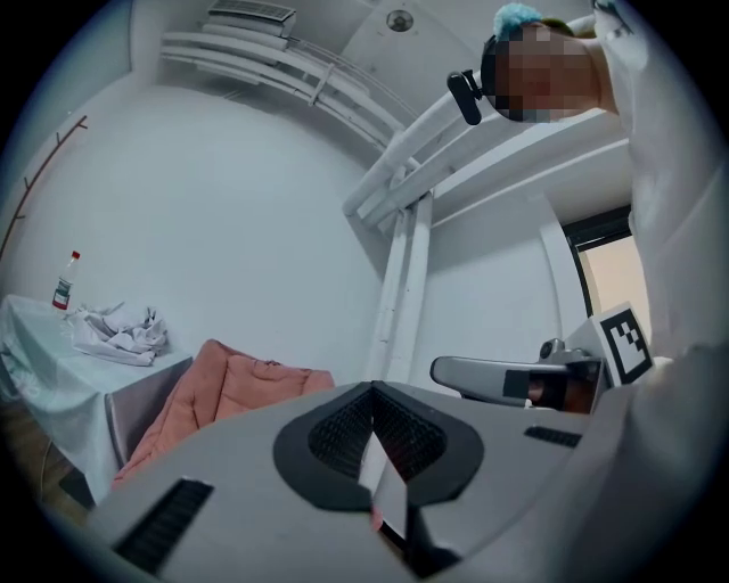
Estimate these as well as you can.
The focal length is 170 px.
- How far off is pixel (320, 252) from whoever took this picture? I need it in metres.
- Its depth is about 1.080 metres.
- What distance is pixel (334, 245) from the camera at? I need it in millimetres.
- Depth: 1146 millimetres.
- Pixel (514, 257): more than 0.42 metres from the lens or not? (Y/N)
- Y
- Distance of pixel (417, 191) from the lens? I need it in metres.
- Around 0.924 metres.
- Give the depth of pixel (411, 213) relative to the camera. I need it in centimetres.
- Somewhere near 106.1 centimetres.
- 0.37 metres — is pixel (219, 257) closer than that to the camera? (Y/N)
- N
